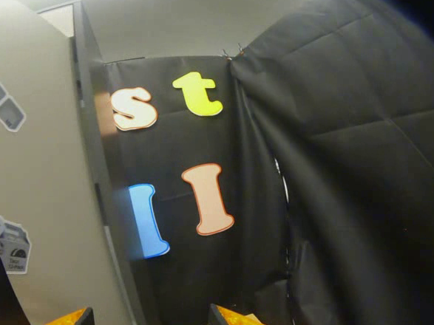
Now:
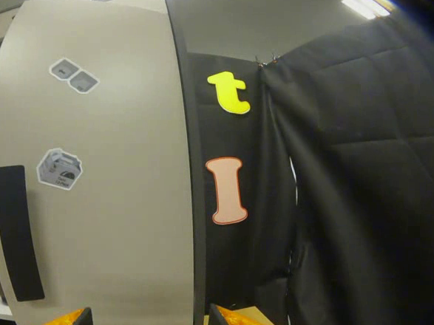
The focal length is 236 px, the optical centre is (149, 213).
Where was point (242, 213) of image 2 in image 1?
[228, 220]
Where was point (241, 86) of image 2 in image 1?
[210, 84]
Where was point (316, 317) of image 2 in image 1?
[320, 318]
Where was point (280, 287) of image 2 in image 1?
[280, 290]
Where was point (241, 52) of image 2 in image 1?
[208, 47]
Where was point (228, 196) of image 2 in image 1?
[210, 205]
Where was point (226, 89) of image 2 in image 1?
[194, 90]
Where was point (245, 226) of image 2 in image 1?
[234, 233]
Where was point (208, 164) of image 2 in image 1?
[184, 174]
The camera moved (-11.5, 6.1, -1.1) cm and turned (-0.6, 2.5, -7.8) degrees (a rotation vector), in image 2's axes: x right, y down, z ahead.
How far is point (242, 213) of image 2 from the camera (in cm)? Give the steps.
In image 1: (228, 220)
Lens distortion: too large to triangulate
Estimated depth: about 92.8 cm
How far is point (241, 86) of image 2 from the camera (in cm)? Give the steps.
In image 1: (210, 84)
Lens distortion: too large to triangulate
Estimated depth: about 91.2 cm
